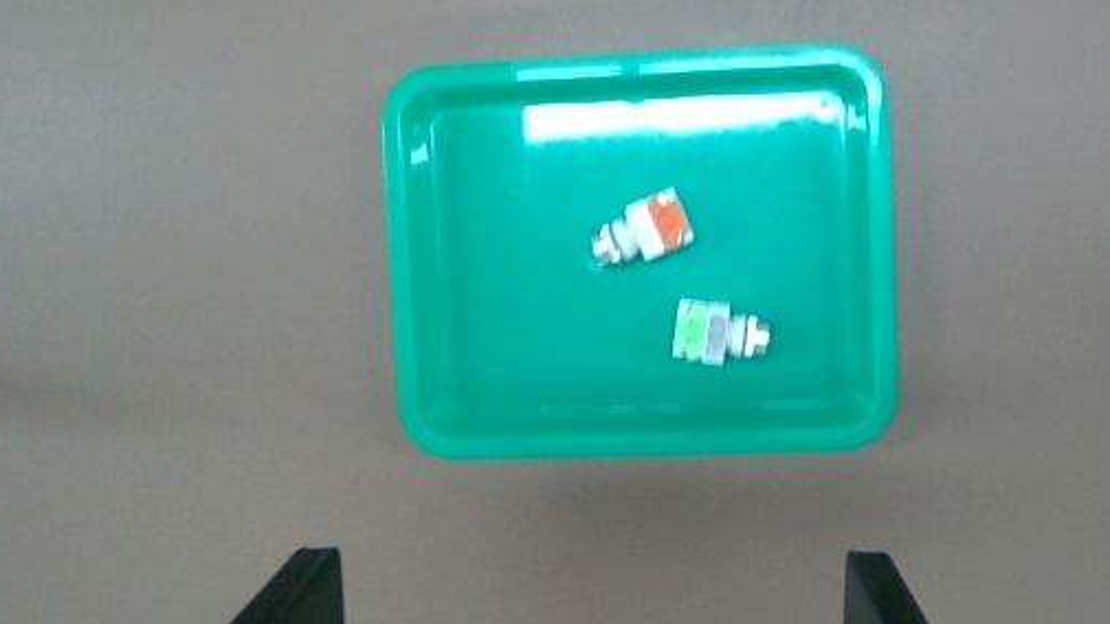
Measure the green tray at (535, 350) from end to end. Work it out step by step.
Physical size ~ 33.4 cm
Edge pixels: (389, 267), (892, 244)
Apparent size = sqrt((892 - 389)**2 + (267 - 244)**2) = 504 px
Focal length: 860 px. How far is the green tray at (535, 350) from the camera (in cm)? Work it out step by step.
Depth = focal length * physical size / apparent size = 860 * 33.4 / 504 = 57.0 cm
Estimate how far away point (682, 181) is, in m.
0.58
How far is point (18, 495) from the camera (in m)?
0.63
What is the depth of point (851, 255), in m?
0.57
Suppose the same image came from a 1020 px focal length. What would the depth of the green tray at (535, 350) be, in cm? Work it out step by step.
Depth = focal length * physical size / apparent size = 1020 * 33.4 / 504 = 67.6 cm
